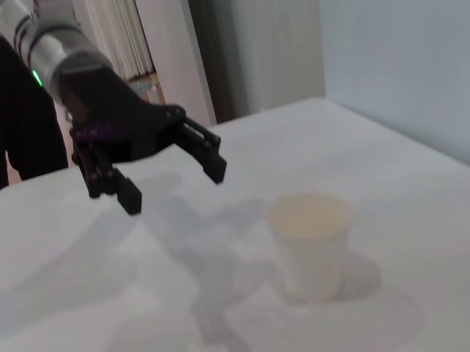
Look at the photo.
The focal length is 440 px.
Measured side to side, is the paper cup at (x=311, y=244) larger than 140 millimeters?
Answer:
No
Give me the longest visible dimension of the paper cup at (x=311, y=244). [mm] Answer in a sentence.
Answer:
That's around 96 millimeters.
